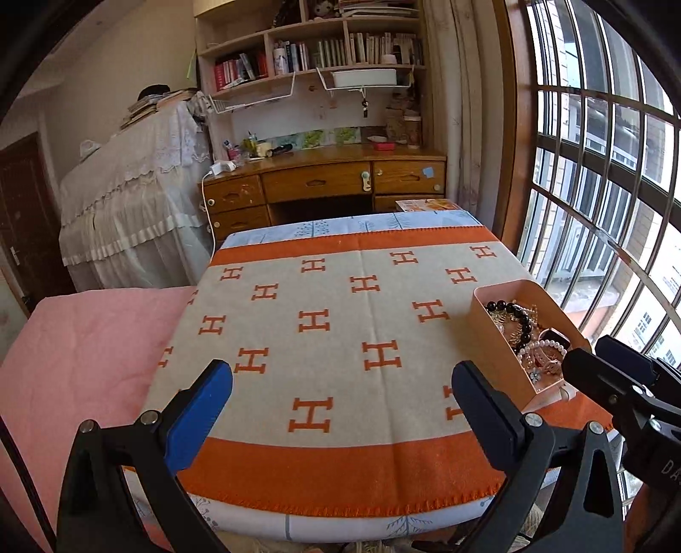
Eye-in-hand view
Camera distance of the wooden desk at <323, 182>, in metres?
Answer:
Roughly 1.093 m from the viewpoint.
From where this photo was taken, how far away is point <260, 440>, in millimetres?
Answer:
Close to 243 mm.
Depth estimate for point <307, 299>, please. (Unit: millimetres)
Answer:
Close to 422 mm.
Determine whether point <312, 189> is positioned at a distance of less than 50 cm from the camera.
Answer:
no
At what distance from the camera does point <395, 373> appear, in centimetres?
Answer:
29.7 cm.
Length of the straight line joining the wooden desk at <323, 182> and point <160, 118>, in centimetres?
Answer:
103.4 cm
